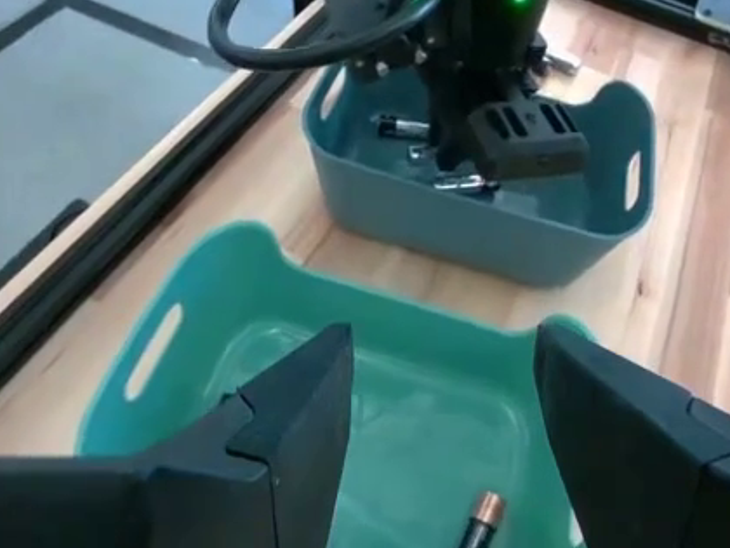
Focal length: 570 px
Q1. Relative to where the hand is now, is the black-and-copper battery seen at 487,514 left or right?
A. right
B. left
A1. A.

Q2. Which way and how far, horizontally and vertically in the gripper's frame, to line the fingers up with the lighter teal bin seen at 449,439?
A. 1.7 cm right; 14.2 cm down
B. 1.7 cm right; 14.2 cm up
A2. A.

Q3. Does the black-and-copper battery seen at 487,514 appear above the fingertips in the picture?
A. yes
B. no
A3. B.

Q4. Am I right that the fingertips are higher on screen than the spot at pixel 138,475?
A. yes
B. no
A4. A.

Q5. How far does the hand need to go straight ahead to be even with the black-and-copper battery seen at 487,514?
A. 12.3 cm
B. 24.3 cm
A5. A.

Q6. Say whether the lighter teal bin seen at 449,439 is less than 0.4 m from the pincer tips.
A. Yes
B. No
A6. A.

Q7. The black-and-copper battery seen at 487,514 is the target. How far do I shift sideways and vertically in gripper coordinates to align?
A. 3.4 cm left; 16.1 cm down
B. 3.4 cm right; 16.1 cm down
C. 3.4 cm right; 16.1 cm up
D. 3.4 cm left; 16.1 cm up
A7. B.

